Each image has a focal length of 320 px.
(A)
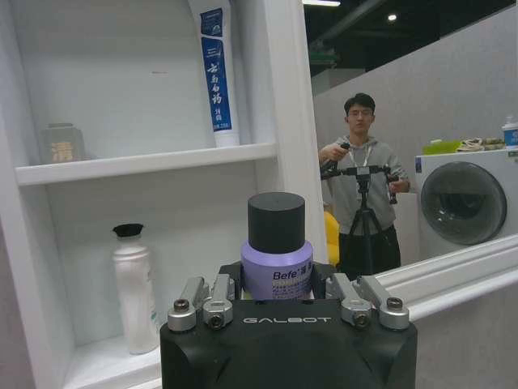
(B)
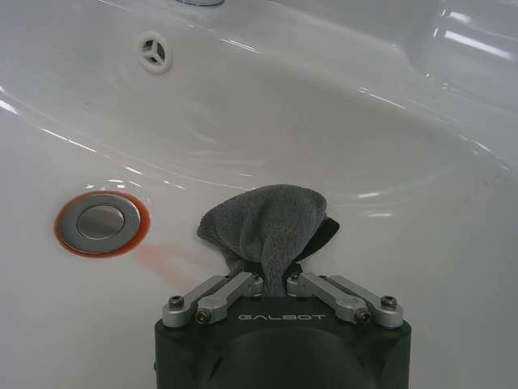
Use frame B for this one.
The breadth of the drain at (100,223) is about 2.8 in.
